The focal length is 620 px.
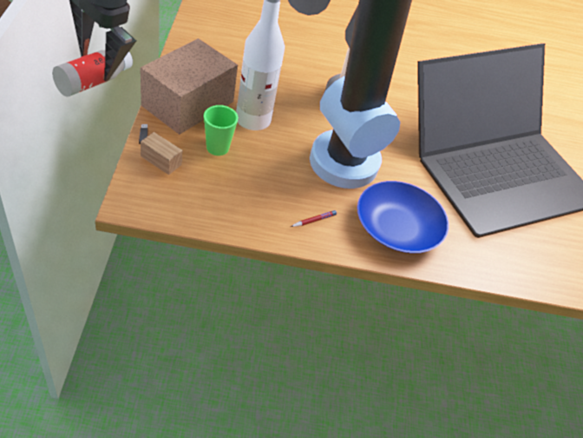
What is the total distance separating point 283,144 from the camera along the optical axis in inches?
51.17

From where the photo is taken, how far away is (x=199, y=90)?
1229 mm

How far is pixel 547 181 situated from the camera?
1.343 meters

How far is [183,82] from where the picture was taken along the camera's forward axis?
1.221m

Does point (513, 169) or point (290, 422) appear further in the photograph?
point (290, 422)

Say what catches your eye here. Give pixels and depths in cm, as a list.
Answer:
- pen (315, 218): 117.1 cm
- bottle (84, 73): 81.5 cm
- box (187, 84): 121.8 cm
- cup (219, 136): 119.7 cm

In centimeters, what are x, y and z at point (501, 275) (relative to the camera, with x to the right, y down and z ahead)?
(38.4, 10.3, 117.2)

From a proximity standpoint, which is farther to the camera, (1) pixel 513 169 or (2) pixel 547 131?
(2) pixel 547 131

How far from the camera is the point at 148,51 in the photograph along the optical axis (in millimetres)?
2052

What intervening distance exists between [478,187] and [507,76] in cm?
26.3

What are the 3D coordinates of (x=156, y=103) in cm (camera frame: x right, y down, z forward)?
(-27.5, -23.5, 126.1)

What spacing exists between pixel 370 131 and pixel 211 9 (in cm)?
66.4

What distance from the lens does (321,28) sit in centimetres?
159.9

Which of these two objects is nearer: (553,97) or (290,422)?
(553,97)

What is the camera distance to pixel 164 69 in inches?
48.72

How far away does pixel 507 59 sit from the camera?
1352 millimetres

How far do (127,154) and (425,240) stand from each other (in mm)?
595

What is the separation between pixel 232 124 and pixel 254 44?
0.154 meters
